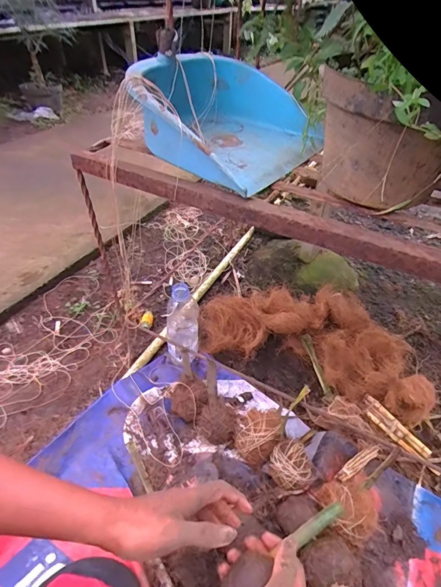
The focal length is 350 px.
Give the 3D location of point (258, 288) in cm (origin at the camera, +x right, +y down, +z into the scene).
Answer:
(10.7, -1.3, 98.5)

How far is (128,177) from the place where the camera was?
17.78 inches

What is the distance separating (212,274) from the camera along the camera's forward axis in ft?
3.318

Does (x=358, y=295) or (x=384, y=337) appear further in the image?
(x=358, y=295)

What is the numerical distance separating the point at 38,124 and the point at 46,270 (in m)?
1.326

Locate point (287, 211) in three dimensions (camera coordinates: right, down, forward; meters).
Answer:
(0.074, -0.090, 0.388)

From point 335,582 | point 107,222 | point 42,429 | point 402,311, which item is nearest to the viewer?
point 335,582

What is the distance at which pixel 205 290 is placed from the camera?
3.187 feet

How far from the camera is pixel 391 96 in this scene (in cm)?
30.4

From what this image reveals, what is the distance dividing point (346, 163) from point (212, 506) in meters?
0.440

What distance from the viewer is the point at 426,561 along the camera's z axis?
0.566 m

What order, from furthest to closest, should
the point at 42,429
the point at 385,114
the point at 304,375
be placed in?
1. the point at 304,375
2. the point at 42,429
3. the point at 385,114

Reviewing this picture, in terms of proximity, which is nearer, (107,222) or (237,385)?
(237,385)

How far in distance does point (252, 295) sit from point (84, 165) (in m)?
0.593

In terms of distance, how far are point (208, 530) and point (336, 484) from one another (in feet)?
1.022

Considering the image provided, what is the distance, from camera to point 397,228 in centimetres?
37.2

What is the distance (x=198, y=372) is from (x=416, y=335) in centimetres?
55.0

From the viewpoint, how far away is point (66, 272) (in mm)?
1004

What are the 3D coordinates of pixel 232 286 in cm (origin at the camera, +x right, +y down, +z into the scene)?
(3.4, -1.9, 99.8)

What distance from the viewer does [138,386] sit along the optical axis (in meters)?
0.738

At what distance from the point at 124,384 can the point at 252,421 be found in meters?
0.275

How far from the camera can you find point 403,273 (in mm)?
1021

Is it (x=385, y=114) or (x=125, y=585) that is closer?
(x=385, y=114)
